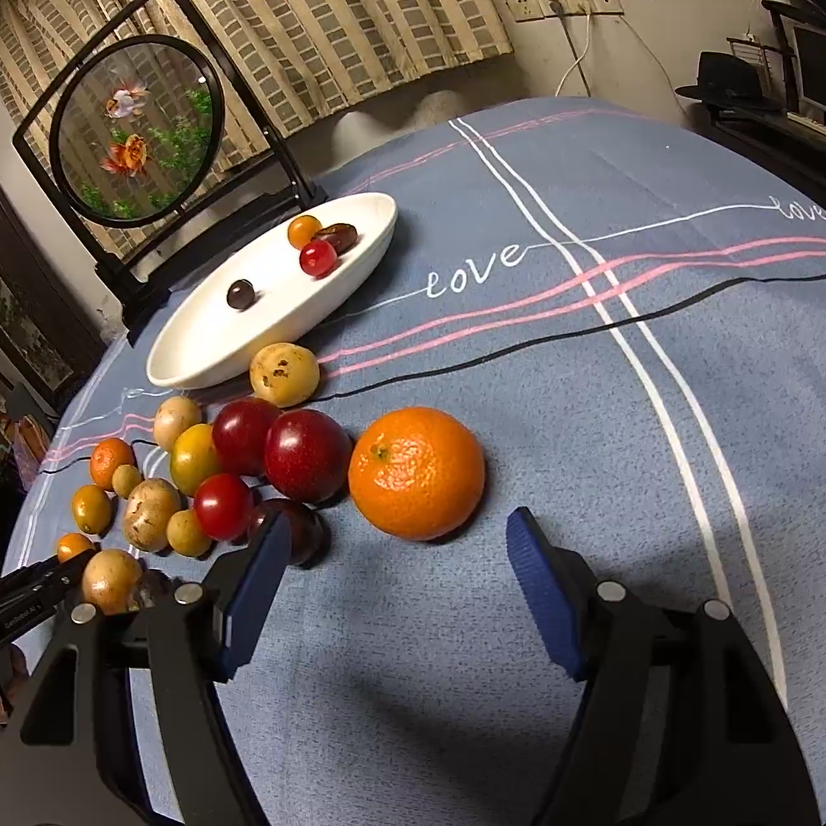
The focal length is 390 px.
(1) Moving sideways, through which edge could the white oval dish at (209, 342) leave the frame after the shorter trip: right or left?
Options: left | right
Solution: left
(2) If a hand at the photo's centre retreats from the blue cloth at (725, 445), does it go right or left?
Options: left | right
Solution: left
